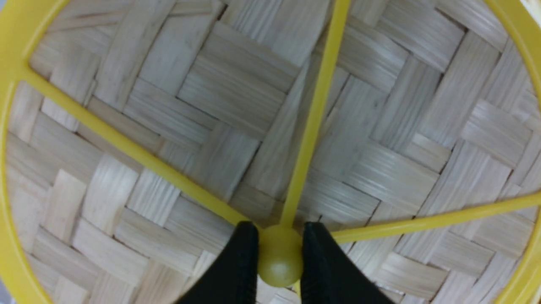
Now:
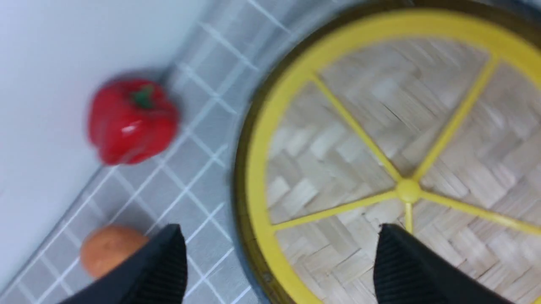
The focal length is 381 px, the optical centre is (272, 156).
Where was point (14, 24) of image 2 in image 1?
out of view
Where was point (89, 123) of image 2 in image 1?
out of view
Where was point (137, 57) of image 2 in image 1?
out of view
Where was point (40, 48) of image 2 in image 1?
out of view
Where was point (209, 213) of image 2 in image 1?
out of view
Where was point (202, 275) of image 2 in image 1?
out of view
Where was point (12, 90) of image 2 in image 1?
out of view
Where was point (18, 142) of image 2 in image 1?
out of view
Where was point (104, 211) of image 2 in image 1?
out of view
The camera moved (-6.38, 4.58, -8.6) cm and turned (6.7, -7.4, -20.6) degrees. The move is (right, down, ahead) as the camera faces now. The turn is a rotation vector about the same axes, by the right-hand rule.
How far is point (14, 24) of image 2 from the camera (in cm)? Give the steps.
In image 1: out of view, so can't triangulate
Depth: about 21.4 cm
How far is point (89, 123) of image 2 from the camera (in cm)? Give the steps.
In image 1: out of view, so can't triangulate
Depth: about 33.0 cm
